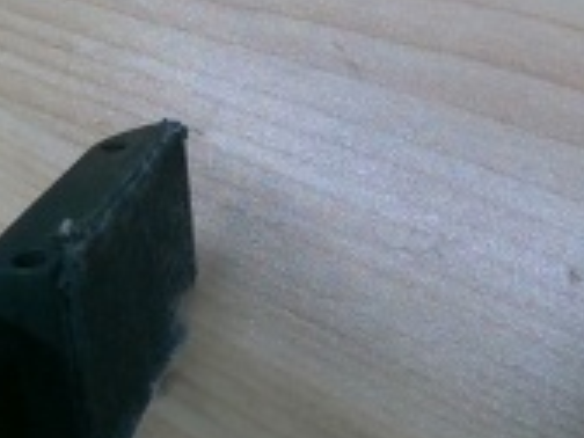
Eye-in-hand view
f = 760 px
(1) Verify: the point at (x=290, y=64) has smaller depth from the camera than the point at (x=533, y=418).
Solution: nope
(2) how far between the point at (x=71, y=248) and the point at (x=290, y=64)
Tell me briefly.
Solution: Around 6.2 cm.
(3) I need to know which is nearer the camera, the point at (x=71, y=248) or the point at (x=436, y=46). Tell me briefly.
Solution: Going with the point at (x=71, y=248).
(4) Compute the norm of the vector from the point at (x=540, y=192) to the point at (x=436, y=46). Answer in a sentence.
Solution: I'd say 3.0 cm.
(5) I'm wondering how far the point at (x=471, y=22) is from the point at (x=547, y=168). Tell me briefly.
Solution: About 2.9 cm apart.
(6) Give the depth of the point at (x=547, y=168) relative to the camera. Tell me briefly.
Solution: Around 10.8 cm.
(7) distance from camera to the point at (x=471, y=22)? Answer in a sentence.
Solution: Its depth is about 11.9 cm.
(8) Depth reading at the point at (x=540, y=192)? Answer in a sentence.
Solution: I'd say 10.7 cm.
